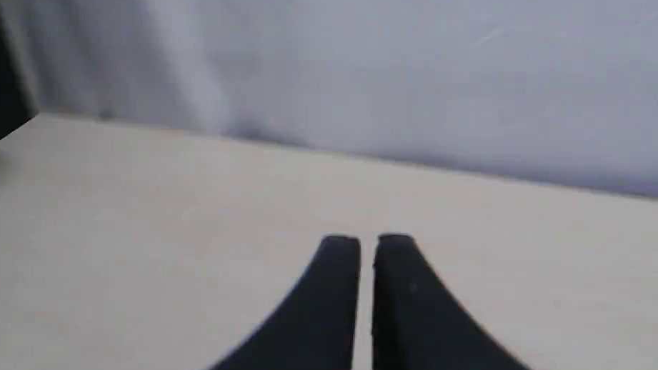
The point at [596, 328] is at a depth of 563 millimeters.
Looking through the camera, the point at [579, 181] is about 772 millimeters away.
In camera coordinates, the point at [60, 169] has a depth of 875 millimeters.
